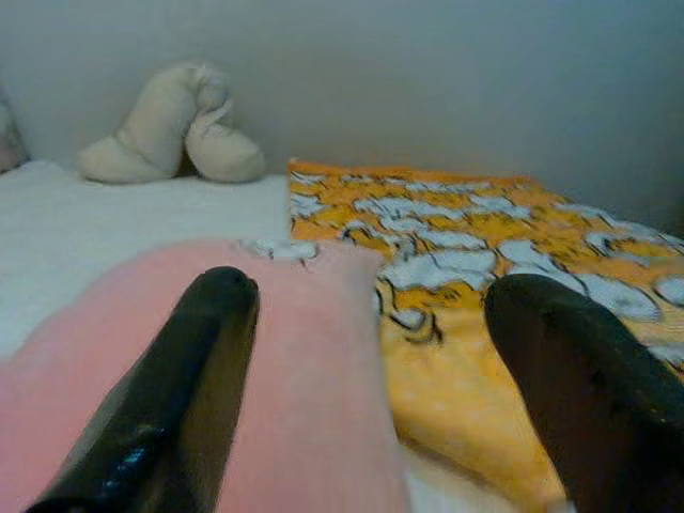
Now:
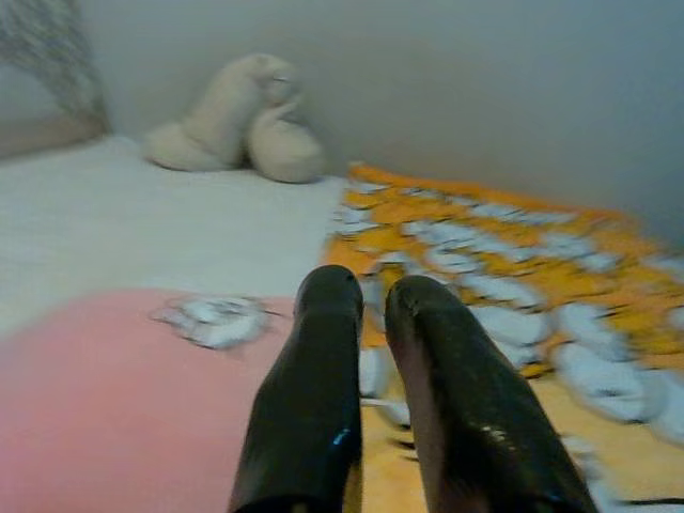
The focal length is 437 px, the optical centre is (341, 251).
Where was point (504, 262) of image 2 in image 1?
[446, 220]
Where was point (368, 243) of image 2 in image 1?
[328, 218]
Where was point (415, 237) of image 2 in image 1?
[366, 210]
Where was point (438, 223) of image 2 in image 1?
[382, 199]
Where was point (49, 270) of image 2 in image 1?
[29, 275]
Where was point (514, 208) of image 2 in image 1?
[440, 183]
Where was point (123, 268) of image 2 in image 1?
[105, 265]
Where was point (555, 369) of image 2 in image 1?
hidden
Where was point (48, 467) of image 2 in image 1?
hidden
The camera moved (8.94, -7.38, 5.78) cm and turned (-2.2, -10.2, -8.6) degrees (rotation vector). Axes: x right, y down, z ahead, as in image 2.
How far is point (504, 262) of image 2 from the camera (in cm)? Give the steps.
Match in image 1: (446, 220)
Lens distortion: small
Without the rotation = (446, 220) rotated by (2.2, 10.2, 8.6) degrees = (538, 224)
Disparity in y = 224 - 262 = -38 px
Pixels from centre = 224 - 251 = -27 px
Depth = (focal length * move down - pixels from centre * move ahead) / disparity = (437 * (-7.38) - (-27) * 5.78) / (-38) = (-3225.06 - (-156.06)) / (-38) = -3069 / (-38) = 80.8 cm
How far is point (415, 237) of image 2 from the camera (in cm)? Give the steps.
Match in image 1: (366, 210)
Lens distortion: small
Without the rotation = (366, 210) rotated by (2.2, 10.2, 8.6) degrees = (453, 202)
Disparity in x = 453 - 415 = 38 px
Pixels from centre = 453 - 341 = 112 px
Depth = (focal length * move right - pixels from centre * move ahead) / disparity = (437 * 8.94 - 112 * 5.78) / 38 = (3906.78 - 647.36) / 38 = 3259.42 / 38 = 85.8 cm
